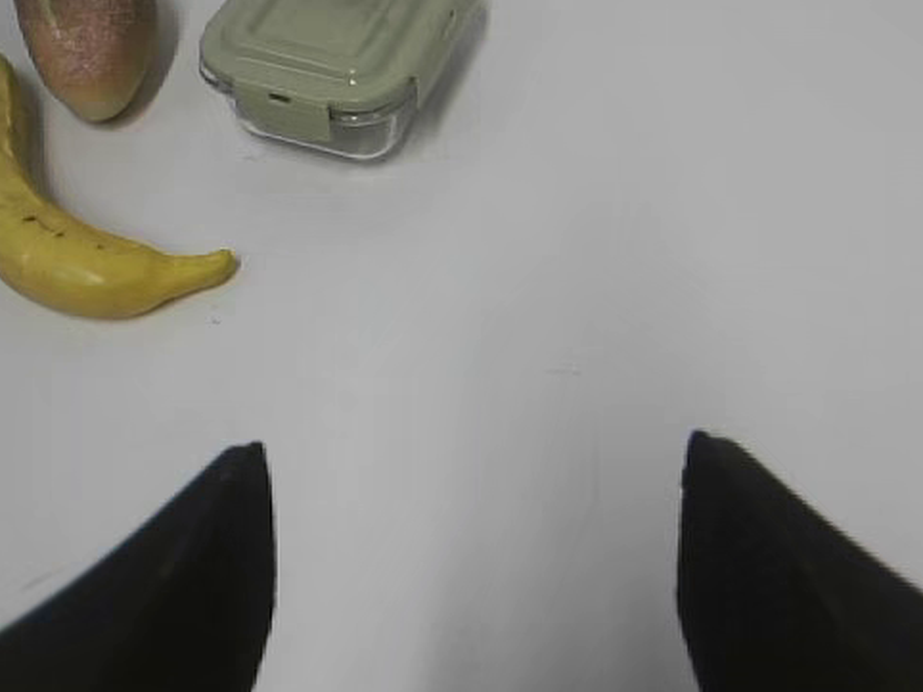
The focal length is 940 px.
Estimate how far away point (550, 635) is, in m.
0.331
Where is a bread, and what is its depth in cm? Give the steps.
Location: (90, 18)
Endpoints: (29, 49), (155, 4)
Size in pixels = √((155 - 29)² + (49 - 4)²) = 134 px
Real size ≈ 6.3 cm
Distance = focal length · real size / size in pixels = 940 · 6.3 / 134 = 44.2 cm
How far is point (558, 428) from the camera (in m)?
0.378
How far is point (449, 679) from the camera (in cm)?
32.3
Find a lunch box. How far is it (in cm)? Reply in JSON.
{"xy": [343, 22], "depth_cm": 43.1}
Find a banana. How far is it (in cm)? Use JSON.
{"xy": [29, 213], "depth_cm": 39.1}
